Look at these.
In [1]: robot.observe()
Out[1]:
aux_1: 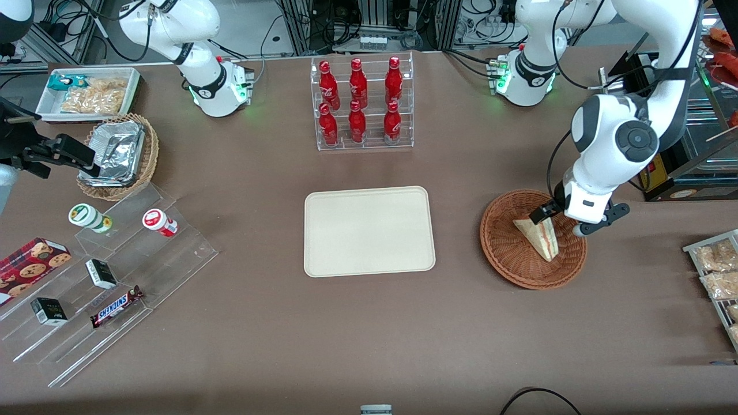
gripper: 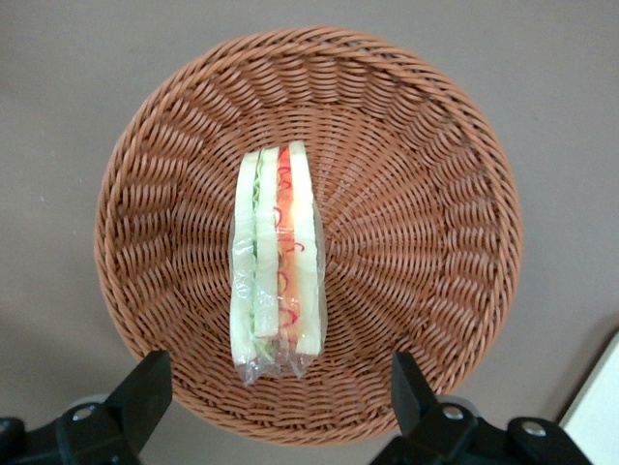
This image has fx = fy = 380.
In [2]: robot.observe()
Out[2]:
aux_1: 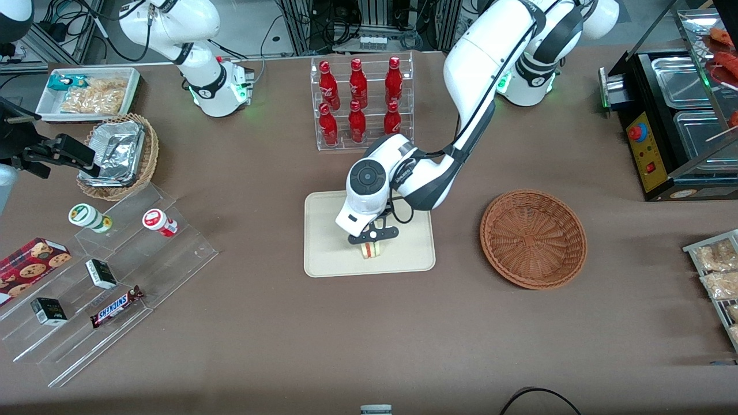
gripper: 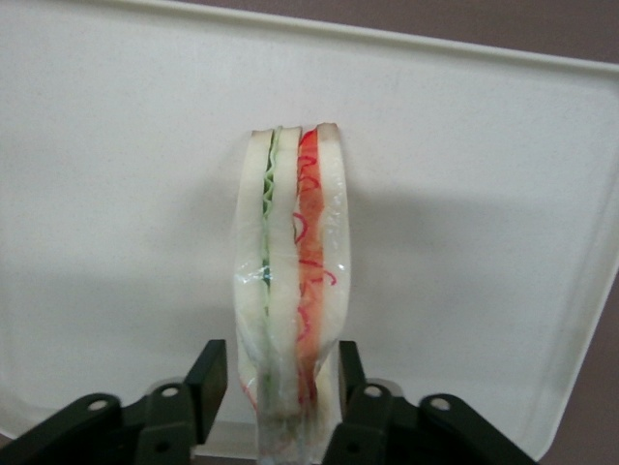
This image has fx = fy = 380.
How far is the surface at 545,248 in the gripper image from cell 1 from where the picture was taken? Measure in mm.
about 312 mm
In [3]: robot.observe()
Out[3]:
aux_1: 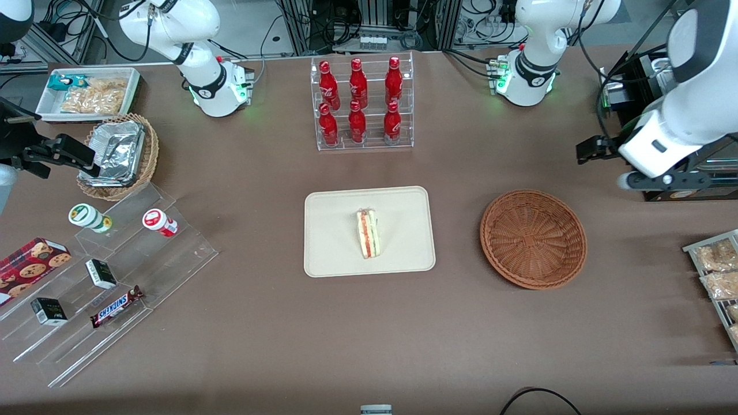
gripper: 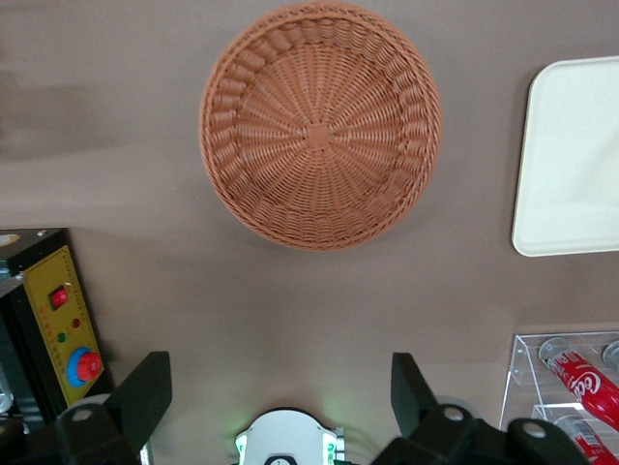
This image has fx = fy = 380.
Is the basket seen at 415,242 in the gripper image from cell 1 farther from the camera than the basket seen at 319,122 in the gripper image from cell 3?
nope
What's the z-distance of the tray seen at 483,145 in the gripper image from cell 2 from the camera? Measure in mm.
about 204 mm
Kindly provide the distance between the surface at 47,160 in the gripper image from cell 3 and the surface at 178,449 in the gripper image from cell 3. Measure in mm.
about 571 mm
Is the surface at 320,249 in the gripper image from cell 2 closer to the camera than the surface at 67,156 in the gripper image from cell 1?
yep
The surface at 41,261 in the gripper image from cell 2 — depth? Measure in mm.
about 219 mm
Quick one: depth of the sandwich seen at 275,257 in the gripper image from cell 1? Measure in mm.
about 201 mm
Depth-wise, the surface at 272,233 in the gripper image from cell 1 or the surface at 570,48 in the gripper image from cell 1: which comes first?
the surface at 272,233 in the gripper image from cell 1
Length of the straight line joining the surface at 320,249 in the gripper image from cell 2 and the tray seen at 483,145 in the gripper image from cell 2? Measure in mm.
about 119 mm
